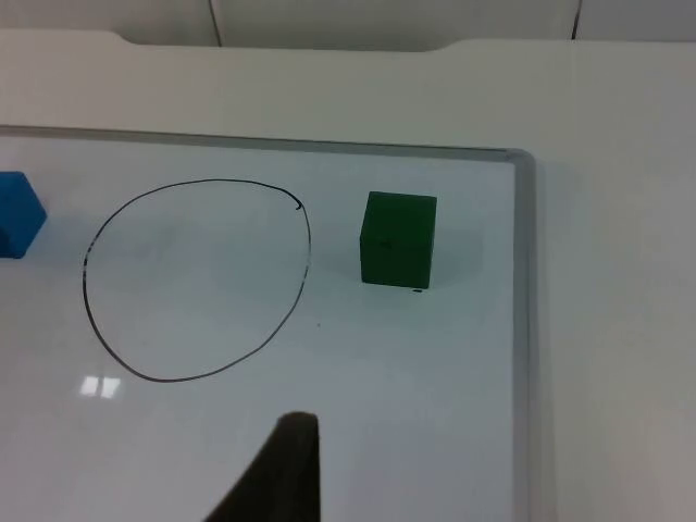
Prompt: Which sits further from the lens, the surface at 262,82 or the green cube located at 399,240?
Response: The surface at 262,82

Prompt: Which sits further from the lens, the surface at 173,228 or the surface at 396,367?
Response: The surface at 173,228

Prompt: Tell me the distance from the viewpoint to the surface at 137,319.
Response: Approximately 48.7 cm

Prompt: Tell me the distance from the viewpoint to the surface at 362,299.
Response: Approximately 48.3 cm

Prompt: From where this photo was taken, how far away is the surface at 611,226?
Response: Approximately 51.7 cm

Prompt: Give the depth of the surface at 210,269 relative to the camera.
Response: Approximately 51.5 cm

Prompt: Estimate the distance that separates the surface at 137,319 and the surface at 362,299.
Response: Approximately 16.5 cm

